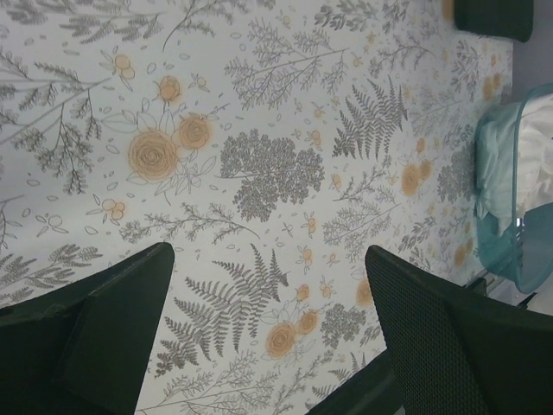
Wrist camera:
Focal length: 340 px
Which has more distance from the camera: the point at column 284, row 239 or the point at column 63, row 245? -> the point at column 284, row 239
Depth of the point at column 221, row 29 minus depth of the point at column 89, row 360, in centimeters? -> 21.0 cm
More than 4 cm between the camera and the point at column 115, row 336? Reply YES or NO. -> YES
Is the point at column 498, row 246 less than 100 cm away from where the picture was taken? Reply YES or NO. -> YES
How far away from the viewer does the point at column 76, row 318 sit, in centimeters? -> 7.8 cm
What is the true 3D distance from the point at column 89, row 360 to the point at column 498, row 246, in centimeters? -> 77.6 cm
